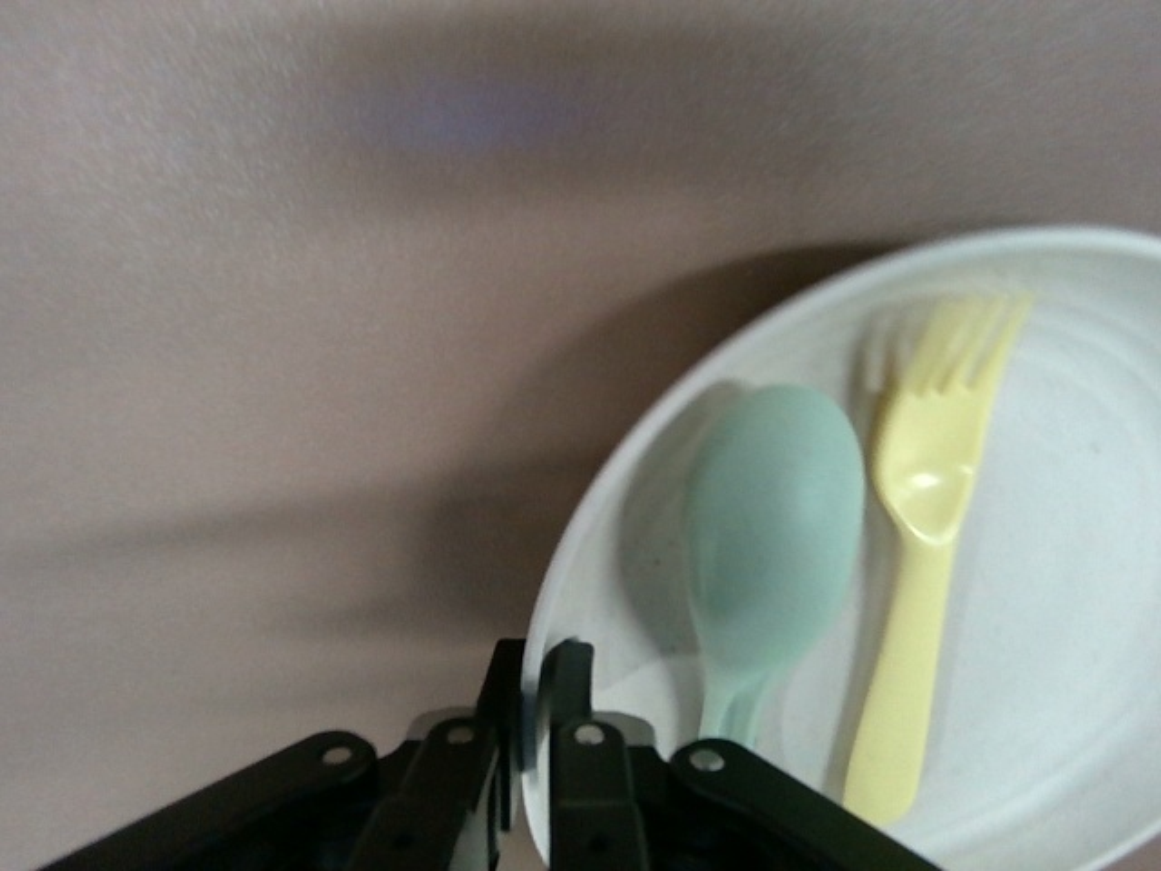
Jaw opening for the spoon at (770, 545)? 3.6 cm
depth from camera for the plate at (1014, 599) 18.0 cm
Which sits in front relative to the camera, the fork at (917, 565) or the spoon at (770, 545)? The spoon
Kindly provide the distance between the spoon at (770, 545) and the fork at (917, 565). 4.7 cm
